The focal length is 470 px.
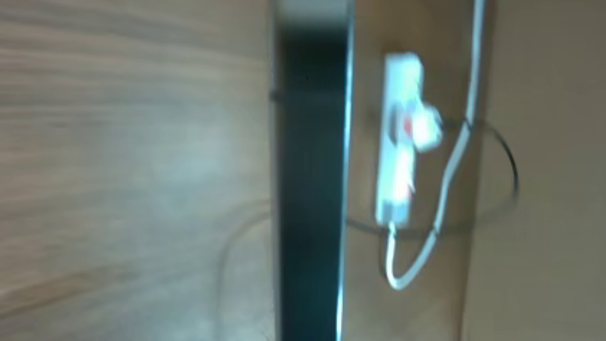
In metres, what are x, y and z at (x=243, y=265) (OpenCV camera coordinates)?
(-0.051, 0.083, 0.403)

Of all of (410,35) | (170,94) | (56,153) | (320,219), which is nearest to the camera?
(320,219)

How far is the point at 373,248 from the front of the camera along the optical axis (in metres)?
0.591

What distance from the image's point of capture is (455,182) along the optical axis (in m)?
0.809

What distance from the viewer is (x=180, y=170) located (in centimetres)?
34.0

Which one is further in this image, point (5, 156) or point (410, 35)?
point (410, 35)

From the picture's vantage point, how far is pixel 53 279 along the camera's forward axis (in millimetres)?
273

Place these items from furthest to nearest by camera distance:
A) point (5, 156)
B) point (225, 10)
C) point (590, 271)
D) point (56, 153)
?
point (590, 271) > point (225, 10) > point (56, 153) > point (5, 156)

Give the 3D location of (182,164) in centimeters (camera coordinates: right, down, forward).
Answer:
(-8.8, -0.4, 34.1)

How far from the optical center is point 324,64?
0.052 meters

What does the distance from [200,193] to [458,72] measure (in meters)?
0.548

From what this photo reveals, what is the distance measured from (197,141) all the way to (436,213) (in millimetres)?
507

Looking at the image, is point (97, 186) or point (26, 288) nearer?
point (26, 288)

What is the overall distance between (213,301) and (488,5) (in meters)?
0.724

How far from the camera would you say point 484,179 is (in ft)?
2.943

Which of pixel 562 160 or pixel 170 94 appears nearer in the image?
pixel 170 94

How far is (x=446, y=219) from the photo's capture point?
793mm

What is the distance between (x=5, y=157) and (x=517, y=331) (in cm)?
93.2

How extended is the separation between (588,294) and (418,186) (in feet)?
1.377

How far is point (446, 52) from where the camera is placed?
2.339 feet

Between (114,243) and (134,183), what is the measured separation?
0.136ft

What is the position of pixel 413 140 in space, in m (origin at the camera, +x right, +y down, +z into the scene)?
(0.127, -0.034, 0.538)

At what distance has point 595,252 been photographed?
2.618 feet
